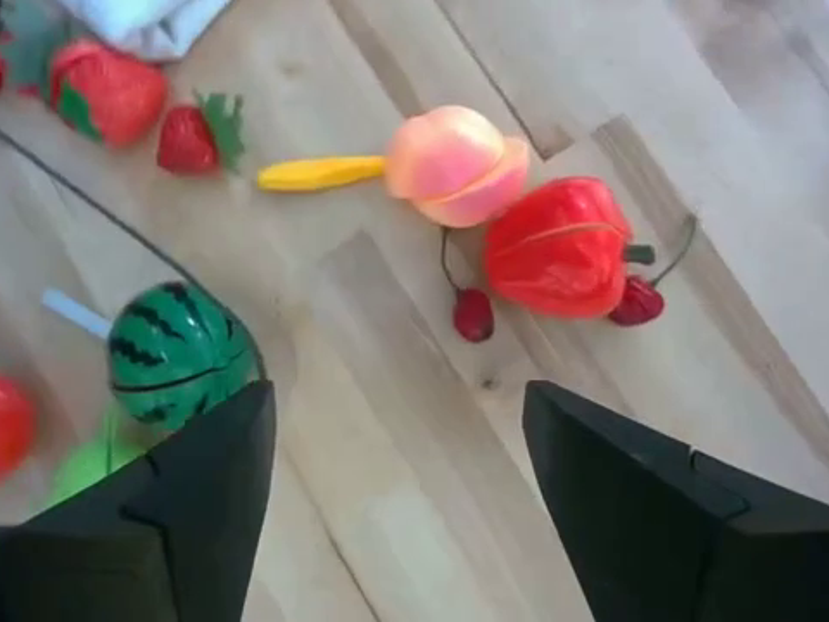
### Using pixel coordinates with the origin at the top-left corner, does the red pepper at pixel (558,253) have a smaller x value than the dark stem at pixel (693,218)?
Yes

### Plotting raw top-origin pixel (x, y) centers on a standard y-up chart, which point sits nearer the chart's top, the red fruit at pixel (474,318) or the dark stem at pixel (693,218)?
The red fruit

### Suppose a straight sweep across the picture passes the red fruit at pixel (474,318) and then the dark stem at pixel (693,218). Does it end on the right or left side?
Right

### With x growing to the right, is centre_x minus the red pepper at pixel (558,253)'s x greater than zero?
No

